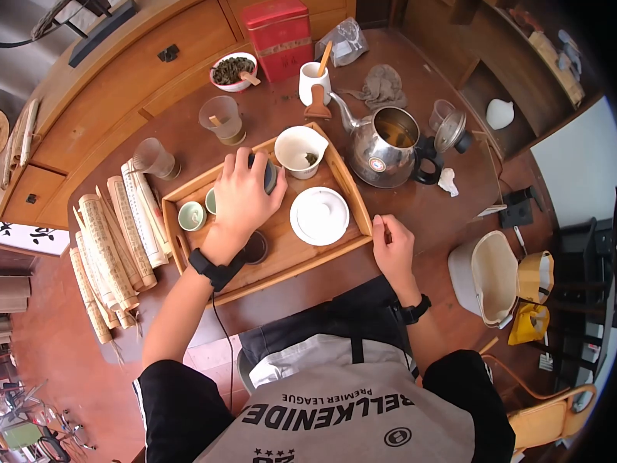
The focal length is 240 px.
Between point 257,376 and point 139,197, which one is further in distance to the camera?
point 257,376

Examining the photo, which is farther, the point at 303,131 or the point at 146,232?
the point at 146,232

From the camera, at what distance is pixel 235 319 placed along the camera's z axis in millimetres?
444

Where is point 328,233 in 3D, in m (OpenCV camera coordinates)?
(0.032, 0.003, 0.378)

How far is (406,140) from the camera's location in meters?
0.423

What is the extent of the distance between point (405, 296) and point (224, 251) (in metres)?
0.320

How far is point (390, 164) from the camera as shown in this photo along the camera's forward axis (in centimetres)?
38.7

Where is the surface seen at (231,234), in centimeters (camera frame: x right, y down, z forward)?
(-10.8, 0.4, 32.2)

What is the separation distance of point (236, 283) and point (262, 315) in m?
0.081

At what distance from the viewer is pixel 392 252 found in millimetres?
383

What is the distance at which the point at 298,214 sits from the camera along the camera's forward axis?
1.255 ft

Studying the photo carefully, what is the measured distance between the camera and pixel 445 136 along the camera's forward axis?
265mm

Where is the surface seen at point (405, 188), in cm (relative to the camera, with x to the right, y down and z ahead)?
(20.1, -8.8, 45.3)

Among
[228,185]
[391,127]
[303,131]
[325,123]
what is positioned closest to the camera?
[228,185]

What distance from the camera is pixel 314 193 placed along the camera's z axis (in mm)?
386

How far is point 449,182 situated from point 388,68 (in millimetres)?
321

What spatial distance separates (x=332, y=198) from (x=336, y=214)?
2.8 cm

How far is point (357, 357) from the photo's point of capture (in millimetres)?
419

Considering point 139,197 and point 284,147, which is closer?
point 284,147

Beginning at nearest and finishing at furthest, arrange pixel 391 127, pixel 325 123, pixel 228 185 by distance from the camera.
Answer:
pixel 228 185 → pixel 391 127 → pixel 325 123

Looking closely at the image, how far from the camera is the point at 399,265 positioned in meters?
0.386

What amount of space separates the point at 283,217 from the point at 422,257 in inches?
30.70

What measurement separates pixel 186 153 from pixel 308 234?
351 mm
